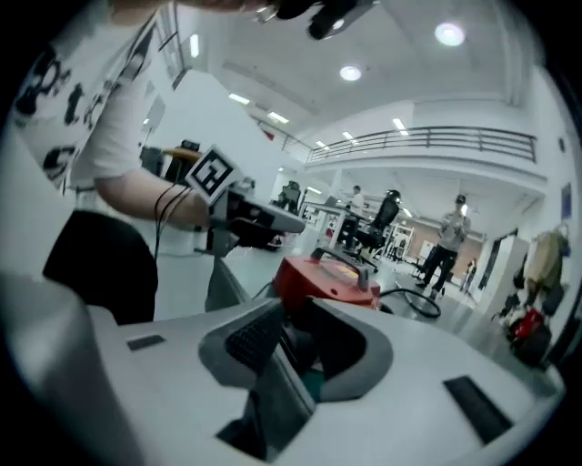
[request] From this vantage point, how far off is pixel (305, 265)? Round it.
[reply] 10 in from the camera.
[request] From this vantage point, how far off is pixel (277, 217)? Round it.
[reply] 8 in from the camera.
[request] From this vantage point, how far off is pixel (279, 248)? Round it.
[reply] 69 in from the camera.
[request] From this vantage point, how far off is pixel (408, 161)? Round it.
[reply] 99 in from the camera.
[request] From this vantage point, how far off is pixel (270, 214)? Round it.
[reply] 8 in from the camera.
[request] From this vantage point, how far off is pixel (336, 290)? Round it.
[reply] 8 in from the camera.
